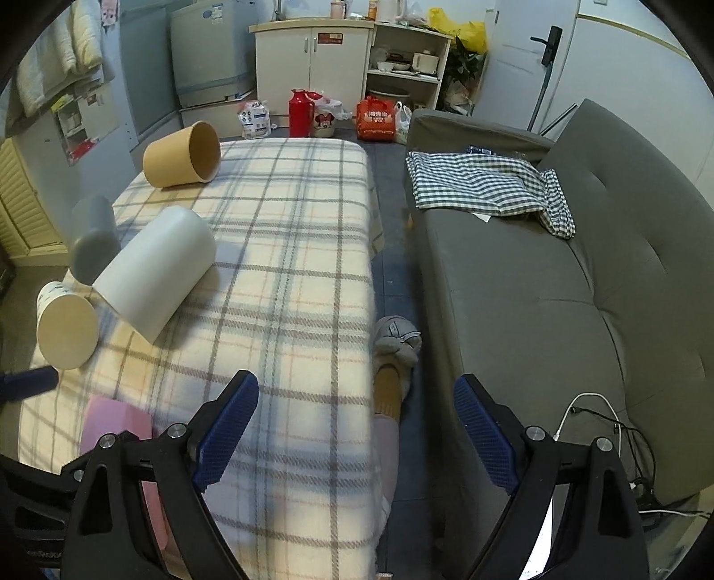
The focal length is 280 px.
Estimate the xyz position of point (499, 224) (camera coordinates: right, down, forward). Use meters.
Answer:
(0.374, -0.199, 0.639)

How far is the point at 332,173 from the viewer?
0.330m

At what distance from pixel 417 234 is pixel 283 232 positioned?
496mm

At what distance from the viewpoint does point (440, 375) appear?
1.602ft

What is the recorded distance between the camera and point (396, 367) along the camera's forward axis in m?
0.591

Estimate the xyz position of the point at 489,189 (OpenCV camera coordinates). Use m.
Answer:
(0.370, -0.307, 0.662)

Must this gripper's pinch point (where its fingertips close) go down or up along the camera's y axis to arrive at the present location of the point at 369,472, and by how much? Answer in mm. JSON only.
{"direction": "down", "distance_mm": 76}

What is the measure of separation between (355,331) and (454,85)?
211.4 cm

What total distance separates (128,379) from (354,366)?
0.625ft

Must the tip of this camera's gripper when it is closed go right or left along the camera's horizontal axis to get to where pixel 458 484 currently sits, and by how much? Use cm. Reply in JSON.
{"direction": "right", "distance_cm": 16.2}

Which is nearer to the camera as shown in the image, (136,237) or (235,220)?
(136,237)

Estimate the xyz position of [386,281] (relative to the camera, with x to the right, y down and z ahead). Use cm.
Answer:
(9.3, -5.8, 86.7)

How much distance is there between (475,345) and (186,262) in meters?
0.440

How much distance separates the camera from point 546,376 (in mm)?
411

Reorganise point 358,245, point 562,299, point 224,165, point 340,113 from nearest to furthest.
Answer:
point 358,245 → point 224,165 → point 562,299 → point 340,113

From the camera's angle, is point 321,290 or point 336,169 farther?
point 336,169

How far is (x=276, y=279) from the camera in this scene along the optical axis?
229mm

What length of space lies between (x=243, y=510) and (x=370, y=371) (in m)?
0.136

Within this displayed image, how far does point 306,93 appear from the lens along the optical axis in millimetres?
1165

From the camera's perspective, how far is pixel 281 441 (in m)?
0.158

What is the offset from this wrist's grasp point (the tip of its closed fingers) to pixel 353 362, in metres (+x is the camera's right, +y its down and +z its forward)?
(-0.004, 0.009, 0.065)

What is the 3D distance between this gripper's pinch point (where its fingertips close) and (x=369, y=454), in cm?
7.3

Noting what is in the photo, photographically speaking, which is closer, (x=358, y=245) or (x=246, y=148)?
(x=358, y=245)

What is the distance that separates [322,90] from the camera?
1.367 metres

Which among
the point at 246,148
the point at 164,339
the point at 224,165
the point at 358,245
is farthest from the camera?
the point at 246,148

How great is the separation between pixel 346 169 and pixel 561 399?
535 mm

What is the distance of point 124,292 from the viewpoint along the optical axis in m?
0.138
